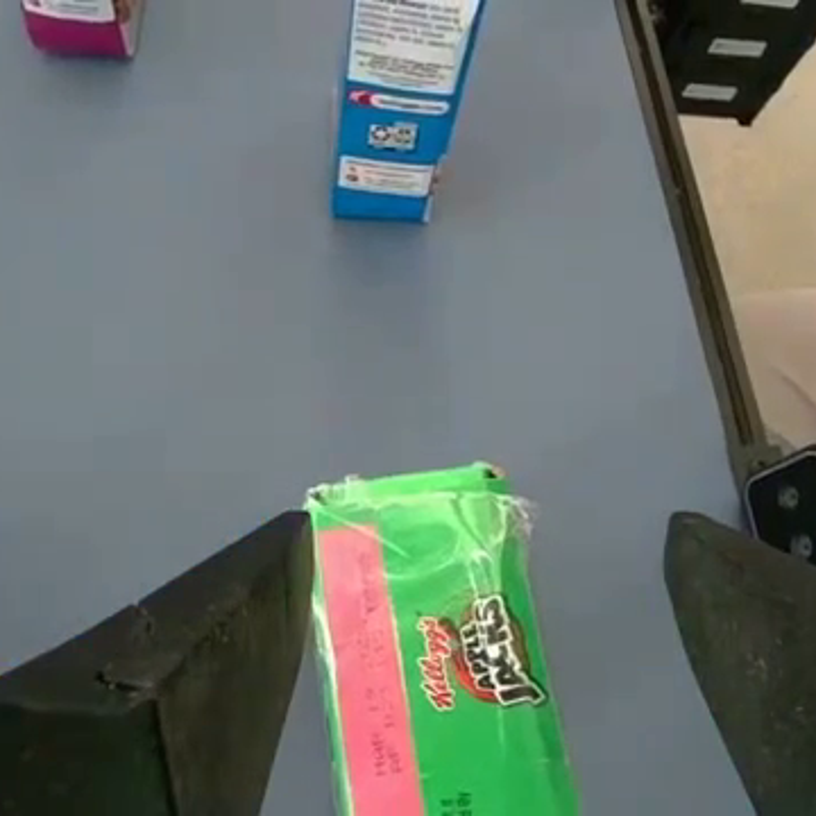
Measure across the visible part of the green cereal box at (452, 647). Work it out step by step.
True size ≈ 4.0 cm
Edge pixels: (323, 665), (538, 636)
Apparent size = sqrt((538 - 323)^2 + (665 - 636)^2) = 217 px
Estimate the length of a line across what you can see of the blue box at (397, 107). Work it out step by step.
True size ≈ 4.0 cm
Edge pixels: (340, 100), (455, 114)
Apparent size = sqrt((455 - 340)^2 + (114 - 100)^2) = 116 px
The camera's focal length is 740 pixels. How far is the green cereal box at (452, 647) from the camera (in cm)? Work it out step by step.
Depth = focal length * true size / apparent size = 740 * 4.0 / 217 = 13.6 cm
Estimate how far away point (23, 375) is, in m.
0.262
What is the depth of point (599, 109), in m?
0.363
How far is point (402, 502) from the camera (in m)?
0.140
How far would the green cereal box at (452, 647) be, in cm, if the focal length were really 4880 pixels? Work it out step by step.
Depth = focal length * true size / apparent size = 4880 * 4.0 / 217 = 90.0 cm
